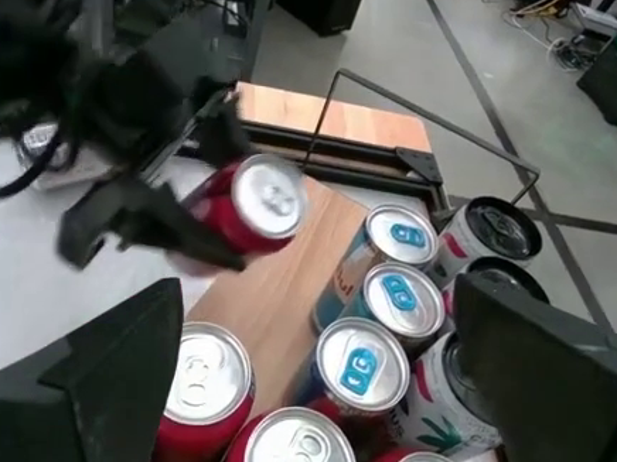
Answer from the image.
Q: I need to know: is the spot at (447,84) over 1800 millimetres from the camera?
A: yes
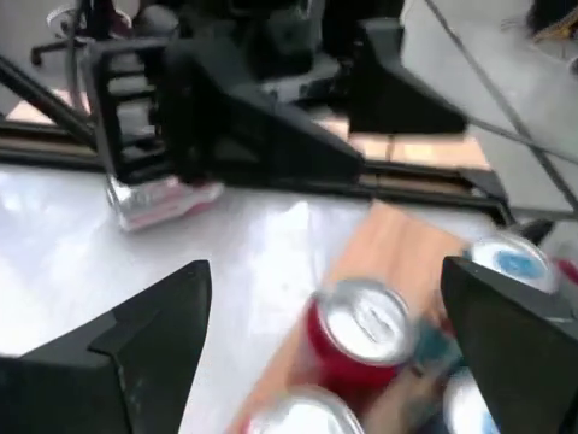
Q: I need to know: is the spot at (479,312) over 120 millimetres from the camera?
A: no
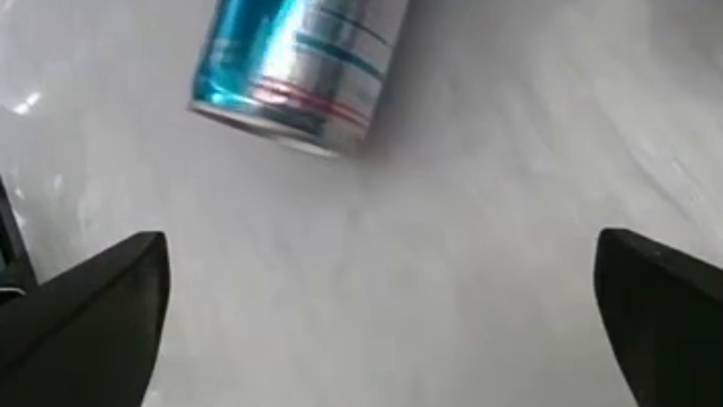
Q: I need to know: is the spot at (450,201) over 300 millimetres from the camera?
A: no
